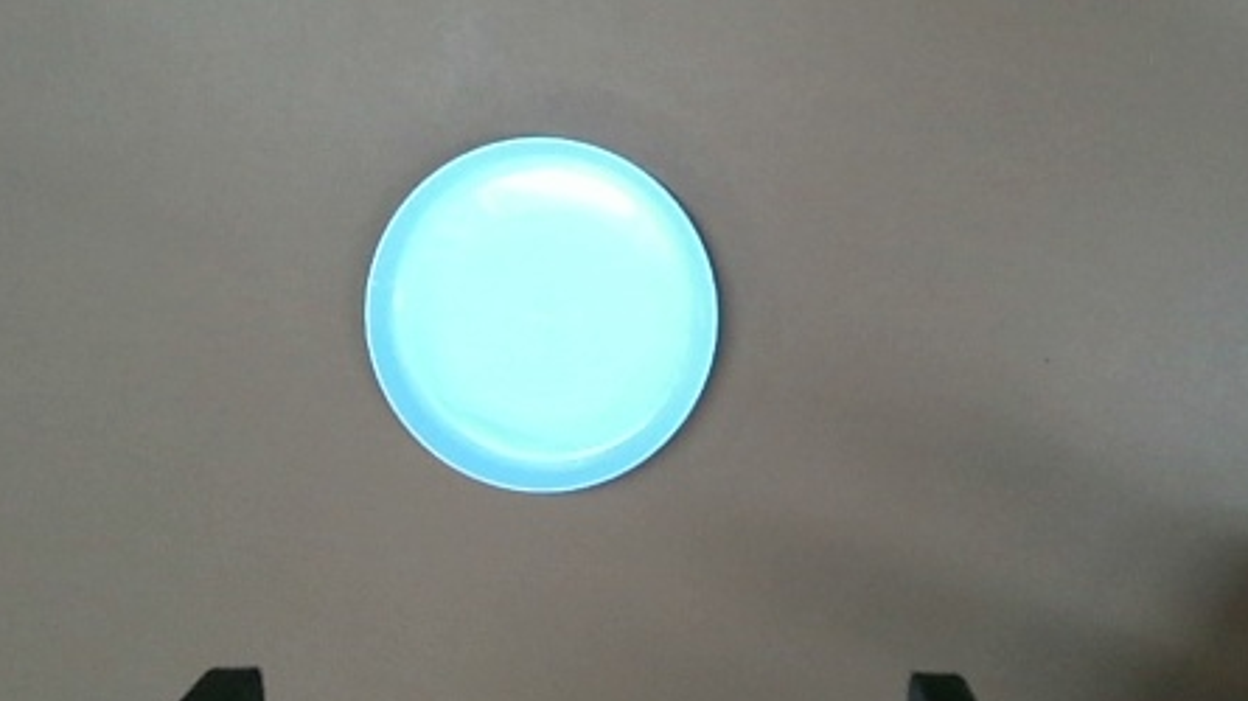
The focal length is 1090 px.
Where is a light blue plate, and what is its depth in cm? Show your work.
Location: (542, 304)
Edge pixels: (541, 138), (541, 492)
Size in pixels = 492 - 138 = 354 px
True size ≈ 18.6 cm
Distance = focal length × true size / size in pixels = 1090 × 18.6 / 354 = 57.3 cm
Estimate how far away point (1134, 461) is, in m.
0.57
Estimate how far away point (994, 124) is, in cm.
56.2
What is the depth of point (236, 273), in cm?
59.6
